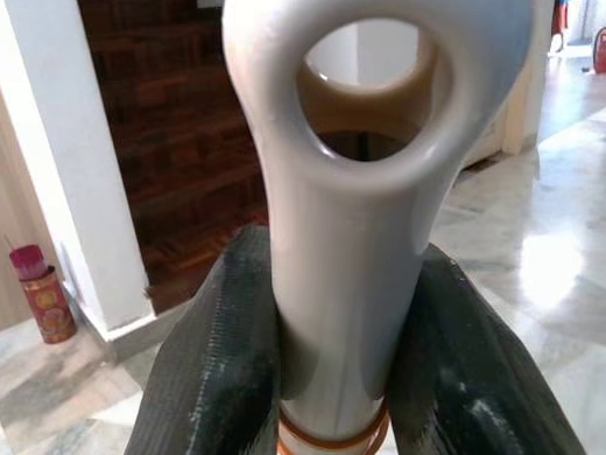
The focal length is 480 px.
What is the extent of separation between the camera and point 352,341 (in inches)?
2.66

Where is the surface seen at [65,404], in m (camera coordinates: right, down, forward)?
(-0.582, 0.433, 1.158)

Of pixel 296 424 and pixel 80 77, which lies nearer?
pixel 296 424

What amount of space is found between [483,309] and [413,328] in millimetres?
11

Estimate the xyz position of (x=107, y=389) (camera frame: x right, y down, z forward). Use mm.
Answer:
(-493, 407, 1193)

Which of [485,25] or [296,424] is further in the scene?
[296,424]

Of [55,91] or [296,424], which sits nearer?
[296,424]

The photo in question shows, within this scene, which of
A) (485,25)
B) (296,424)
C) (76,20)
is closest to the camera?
(485,25)

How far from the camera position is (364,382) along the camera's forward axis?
7.5 cm

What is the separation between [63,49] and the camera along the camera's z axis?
98.1cm

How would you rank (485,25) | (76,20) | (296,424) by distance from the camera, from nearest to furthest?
(485,25) < (296,424) < (76,20)

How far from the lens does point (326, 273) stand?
0.199 ft

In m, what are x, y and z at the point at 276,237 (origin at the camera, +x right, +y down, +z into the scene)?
(-0.003, 0.001, 0.063)

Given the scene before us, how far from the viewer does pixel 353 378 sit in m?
0.074

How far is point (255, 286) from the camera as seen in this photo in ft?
0.234

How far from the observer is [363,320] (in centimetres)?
6.5

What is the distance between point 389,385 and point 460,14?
59 mm

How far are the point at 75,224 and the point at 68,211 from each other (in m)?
0.034

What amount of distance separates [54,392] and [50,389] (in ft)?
0.074

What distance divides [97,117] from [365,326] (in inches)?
44.63

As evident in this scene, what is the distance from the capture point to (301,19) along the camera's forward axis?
0.061 meters

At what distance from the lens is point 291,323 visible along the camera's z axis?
69 millimetres

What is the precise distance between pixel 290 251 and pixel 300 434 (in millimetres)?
42
